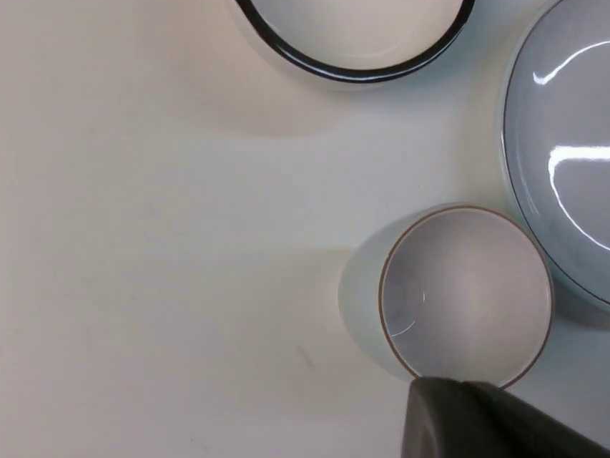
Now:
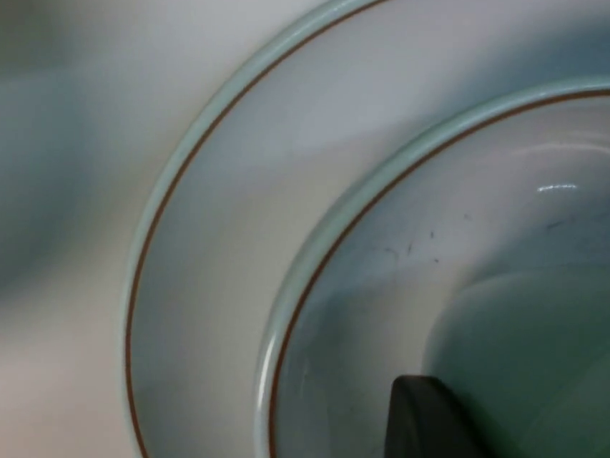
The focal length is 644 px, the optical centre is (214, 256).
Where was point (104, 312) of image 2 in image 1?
[477, 111]
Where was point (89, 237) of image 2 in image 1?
[479, 74]
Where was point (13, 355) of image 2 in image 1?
[433, 118]
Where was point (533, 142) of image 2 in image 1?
out of view
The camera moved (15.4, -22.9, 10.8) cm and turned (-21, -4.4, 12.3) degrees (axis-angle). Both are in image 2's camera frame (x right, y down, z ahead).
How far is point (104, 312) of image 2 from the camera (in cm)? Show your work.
Same point in image 1: (477, 111)
Lens distortion: small
With the camera's turn undone = (477, 111) rotated by (21, 4.4, -12.3) degrees = (520, -261)
Disparity in y = -261 - 312 = -573 px
Pixels from centre = -261 - 256 = -517 px
Depth = (focal length * move down - pixels from centre * move ahead) / disparity = (644 * (-22.9) - (-517) * 10.8) / (-573) = (-14747.6 - (-5583.6)) / (-573) = -9164 / (-573) = 16.0 cm
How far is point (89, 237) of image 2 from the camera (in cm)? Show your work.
Same point in image 1: (479, 74)
Lens distortion: small
With the camera's turn undone = (479, 74) rotated by (21, 4.4, -12.3) degrees = (520, -318)
Disparity in y = -318 - 237 = -555 px
Pixels from centre = -318 - 256 = -574 px
Depth = (focal length * move down - pixels from centre * move ahead) / disparity = (644 * (-22.9) - (-574) * 10.8) / (-555) = (-14747.6 - (-6199.2)) / (-555) = -8548.4 / (-555) = 15.4 cm
